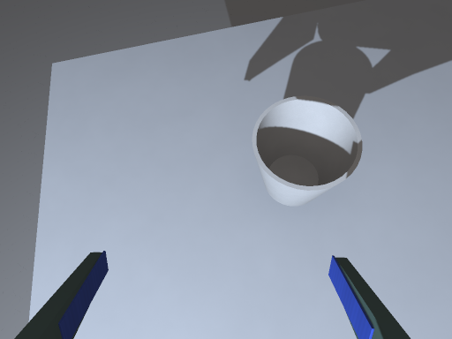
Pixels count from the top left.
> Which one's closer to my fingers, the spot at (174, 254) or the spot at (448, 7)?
the spot at (174, 254)
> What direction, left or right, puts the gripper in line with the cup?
right
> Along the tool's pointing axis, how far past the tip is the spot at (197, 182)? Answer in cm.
14.9 centimeters
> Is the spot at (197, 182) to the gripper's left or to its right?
left
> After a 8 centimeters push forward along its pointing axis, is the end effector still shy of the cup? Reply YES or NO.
YES
